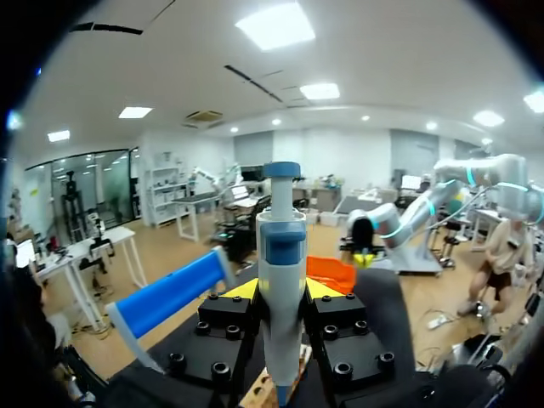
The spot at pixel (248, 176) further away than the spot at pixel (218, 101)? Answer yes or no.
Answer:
yes
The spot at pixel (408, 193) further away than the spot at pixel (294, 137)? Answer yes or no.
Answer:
no
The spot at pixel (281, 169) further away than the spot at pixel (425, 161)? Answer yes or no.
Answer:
no
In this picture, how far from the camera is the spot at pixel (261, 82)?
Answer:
2.28m, roughly.
